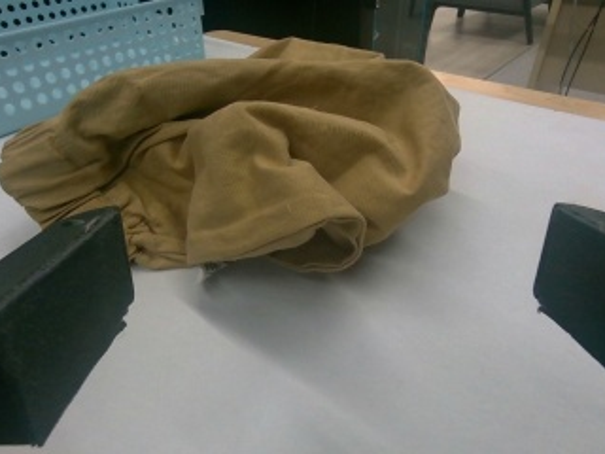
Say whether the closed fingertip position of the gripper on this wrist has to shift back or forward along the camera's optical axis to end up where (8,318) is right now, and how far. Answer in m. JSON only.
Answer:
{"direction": "back", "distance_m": 0.059}

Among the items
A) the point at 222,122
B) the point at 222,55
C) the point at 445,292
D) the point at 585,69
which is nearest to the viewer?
the point at 222,122

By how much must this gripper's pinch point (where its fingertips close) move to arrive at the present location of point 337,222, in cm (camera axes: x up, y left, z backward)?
(0.8, -0.4, -4.5)

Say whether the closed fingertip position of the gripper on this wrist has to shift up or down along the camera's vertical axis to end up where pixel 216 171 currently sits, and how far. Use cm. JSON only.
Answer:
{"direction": "up", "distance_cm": 3.2}

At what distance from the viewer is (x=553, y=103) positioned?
44.5cm

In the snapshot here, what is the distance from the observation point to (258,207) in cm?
17.5

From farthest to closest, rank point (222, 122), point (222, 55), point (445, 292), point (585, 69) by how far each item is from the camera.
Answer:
1. point (585, 69)
2. point (222, 55)
3. point (445, 292)
4. point (222, 122)

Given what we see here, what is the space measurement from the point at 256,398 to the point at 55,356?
4.80 inches

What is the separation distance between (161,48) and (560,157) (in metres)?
0.421

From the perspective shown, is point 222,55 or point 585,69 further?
point 585,69

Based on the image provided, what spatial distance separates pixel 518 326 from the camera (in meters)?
0.194

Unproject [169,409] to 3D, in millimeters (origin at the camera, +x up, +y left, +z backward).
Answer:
(-75, 55, -169)

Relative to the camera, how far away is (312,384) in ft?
0.573

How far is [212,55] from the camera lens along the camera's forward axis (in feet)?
1.831

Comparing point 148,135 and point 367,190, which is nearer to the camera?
point 367,190

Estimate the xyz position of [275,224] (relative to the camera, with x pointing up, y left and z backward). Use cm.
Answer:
(0.1, 1.1, -16.6)

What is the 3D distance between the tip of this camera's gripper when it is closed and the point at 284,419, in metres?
0.088

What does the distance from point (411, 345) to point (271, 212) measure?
89mm

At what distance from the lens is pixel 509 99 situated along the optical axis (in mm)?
457

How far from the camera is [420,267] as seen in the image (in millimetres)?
227

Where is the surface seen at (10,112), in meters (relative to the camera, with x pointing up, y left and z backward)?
(0.105, 0.268, -0.375)

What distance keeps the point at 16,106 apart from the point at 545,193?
0.448 m

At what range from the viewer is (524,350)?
0.183m

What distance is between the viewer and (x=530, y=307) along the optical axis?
0.663 feet

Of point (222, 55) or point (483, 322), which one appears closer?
point (483, 322)

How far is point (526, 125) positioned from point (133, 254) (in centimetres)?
33.7

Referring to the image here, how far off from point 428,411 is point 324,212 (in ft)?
0.295
